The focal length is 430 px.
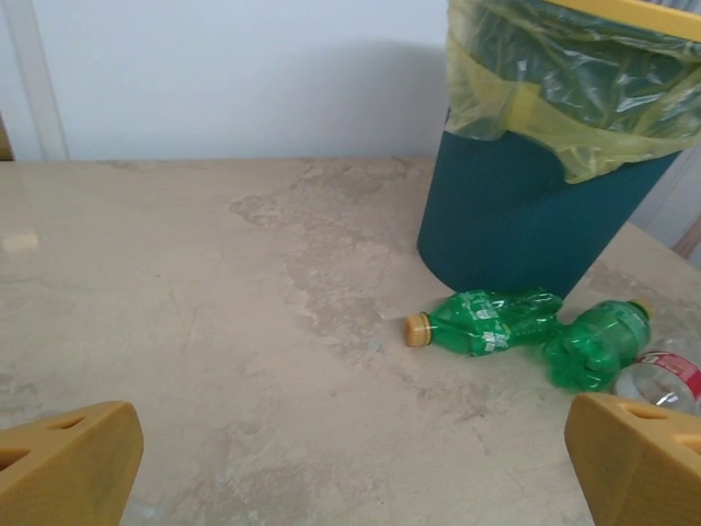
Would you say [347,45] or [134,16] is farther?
[347,45]

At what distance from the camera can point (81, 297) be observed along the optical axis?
390 mm

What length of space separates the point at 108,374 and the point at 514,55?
1.333ft

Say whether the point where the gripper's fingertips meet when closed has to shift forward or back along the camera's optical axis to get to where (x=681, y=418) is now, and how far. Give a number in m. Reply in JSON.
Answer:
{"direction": "back", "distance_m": 0.021}

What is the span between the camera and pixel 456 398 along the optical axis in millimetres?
375

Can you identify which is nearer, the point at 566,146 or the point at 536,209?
the point at 566,146

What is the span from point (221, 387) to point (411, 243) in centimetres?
30.9

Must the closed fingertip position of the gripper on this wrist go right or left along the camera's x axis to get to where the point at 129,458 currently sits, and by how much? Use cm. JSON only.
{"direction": "left", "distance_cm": 4.8}

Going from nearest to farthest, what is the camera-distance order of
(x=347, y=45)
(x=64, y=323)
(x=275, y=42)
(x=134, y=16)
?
1. (x=64, y=323)
2. (x=134, y=16)
3. (x=275, y=42)
4. (x=347, y=45)

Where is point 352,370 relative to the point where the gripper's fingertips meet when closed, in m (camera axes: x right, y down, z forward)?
(0.005, 0.064, 0.285)

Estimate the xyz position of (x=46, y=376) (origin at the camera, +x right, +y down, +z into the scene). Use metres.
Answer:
(-0.229, 0.089, 0.323)

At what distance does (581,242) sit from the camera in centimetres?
42.2

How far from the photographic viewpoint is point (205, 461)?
0.966ft

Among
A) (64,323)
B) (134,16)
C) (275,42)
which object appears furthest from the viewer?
(275,42)

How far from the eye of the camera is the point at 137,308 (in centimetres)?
39.2

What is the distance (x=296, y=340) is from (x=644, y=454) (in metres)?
0.345

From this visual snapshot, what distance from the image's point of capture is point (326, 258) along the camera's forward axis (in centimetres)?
50.2

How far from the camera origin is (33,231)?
1.472 feet

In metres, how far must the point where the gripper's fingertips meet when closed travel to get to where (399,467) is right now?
0.255

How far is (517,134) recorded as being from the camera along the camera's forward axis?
36.1 cm

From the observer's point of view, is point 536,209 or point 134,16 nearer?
point 536,209

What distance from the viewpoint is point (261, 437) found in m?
0.316

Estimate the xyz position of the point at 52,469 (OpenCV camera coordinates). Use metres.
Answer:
(-0.050, 0.035, 0.071)

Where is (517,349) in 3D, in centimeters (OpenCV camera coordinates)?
(17.6, 9.1, 43.7)

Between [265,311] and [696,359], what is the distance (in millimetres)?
406

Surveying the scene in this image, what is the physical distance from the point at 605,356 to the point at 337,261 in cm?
28.3

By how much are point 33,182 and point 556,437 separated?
63.6 centimetres
